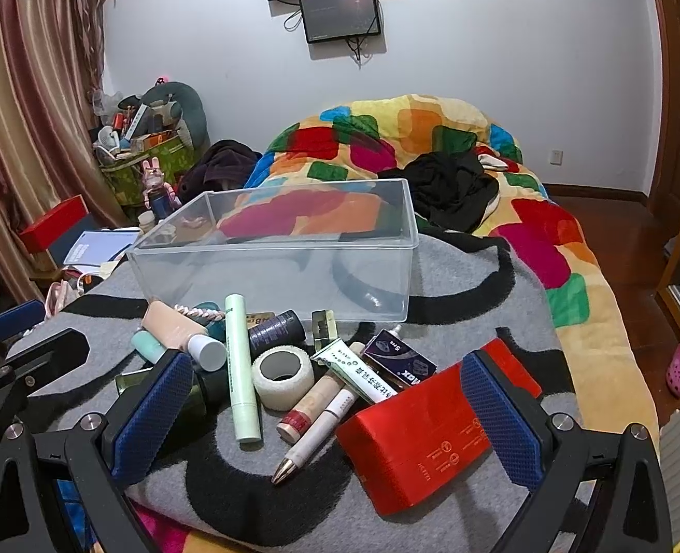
The surface at 136,138 is more remote from the camera than the surface at 455,410 by 136 cm.
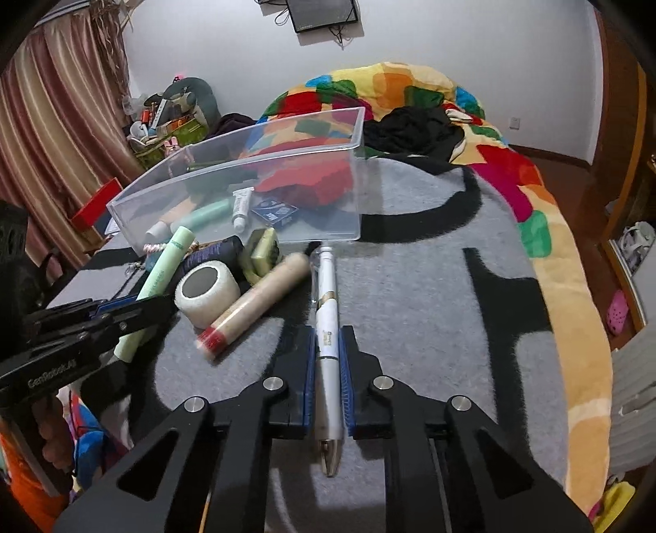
The surface at 141,162 is more remote from the camera than the surface at 365,343 by 136 cm.
